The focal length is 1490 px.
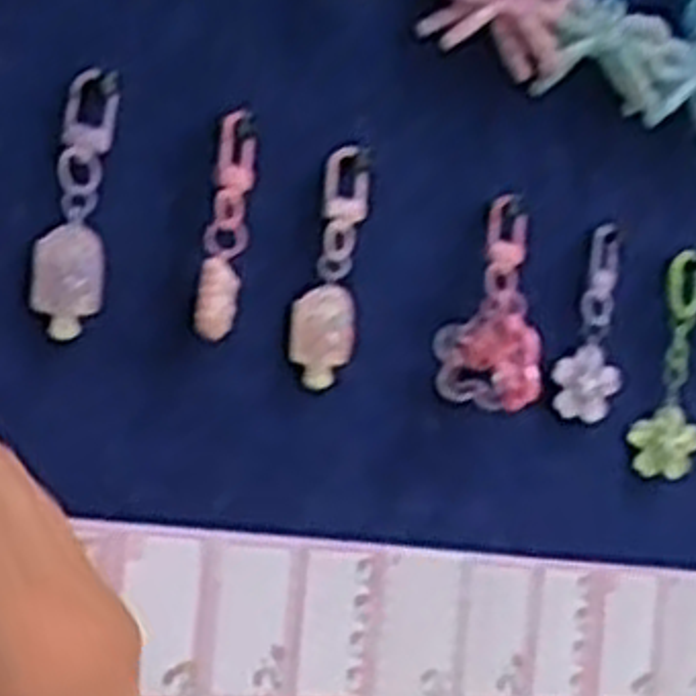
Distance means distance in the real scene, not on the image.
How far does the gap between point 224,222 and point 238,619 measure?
114 millimetres

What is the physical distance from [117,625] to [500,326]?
7.08 inches

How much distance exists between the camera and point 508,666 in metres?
0.49

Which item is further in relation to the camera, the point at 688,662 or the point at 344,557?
the point at 688,662

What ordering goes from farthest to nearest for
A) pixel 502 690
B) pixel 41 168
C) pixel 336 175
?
pixel 502 690 > pixel 336 175 > pixel 41 168

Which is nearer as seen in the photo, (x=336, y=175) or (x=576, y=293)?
(x=336, y=175)

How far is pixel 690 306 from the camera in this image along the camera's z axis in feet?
1.74

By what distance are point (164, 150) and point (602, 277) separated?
6.51 inches

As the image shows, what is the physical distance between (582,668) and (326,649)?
0.11m

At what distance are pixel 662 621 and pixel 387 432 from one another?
0.14 meters

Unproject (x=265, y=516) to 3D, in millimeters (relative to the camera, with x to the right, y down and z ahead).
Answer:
(-24, 50, 437)

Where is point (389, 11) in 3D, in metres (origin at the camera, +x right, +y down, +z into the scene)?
(0.012, -0.098, 0.448)

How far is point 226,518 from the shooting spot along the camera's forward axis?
1.407 feet

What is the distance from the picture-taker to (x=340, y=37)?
44.0 centimetres

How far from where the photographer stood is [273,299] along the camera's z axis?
432 millimetres

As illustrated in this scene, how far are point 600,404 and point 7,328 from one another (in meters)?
0.21

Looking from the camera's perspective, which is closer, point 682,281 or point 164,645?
point 164,645

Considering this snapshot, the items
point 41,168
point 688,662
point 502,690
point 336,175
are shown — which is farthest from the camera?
point 688,662

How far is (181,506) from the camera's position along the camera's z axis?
0.42 metres

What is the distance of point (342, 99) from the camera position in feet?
1.47

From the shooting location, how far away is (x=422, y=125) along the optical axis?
46.2 centimetres

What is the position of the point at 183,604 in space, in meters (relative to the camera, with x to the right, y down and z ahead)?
(-0.046, 0.072, 0.414)

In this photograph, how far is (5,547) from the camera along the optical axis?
0.31m
